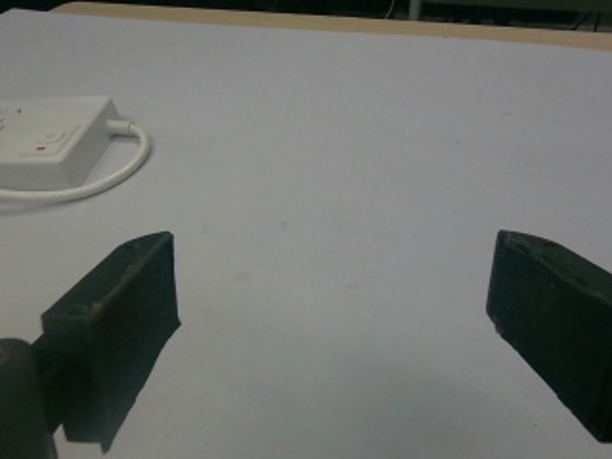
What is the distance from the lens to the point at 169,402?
17.8 centimetres

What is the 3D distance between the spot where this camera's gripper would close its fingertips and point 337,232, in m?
0.131

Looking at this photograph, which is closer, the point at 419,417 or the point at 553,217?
the point at 419,417

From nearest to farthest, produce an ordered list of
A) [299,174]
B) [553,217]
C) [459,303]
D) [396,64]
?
[459,303]
[553,217]
[299,174]
[396,64]

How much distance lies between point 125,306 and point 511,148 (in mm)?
284

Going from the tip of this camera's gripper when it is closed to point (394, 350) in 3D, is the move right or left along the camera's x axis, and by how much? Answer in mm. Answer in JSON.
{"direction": "right", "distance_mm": 34}

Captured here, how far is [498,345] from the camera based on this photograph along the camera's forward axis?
187 mm

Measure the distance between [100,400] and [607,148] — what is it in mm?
327

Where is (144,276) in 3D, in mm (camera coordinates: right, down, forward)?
(-30, 9, 77)

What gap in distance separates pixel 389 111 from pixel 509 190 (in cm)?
11.8

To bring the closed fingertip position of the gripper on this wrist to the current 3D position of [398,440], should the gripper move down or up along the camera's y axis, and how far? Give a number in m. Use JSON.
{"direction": "down", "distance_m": 0.076}

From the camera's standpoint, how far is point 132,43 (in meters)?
0.488

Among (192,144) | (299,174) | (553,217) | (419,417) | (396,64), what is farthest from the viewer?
(396,64)

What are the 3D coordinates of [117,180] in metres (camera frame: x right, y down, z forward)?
(-0.133, -0.034, 0.289)

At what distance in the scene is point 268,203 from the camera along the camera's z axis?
265 mm

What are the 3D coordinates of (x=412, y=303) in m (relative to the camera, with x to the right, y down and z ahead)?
(0.052, 0.036, 0.206)

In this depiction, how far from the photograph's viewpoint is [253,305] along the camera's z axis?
0.211 meters

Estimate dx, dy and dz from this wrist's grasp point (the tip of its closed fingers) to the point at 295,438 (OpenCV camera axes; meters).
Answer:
(-0.010, 0.077, 0.052)

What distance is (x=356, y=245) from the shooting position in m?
0.234

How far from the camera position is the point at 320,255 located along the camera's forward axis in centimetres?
23.1

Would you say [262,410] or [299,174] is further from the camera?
[299,174]

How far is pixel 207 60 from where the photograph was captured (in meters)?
0.434

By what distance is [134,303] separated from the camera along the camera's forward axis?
73mm

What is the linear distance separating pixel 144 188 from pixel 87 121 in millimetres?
78

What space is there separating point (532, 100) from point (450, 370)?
0.814ft

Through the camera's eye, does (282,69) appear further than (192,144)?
Yes

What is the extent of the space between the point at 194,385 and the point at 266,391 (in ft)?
0.108
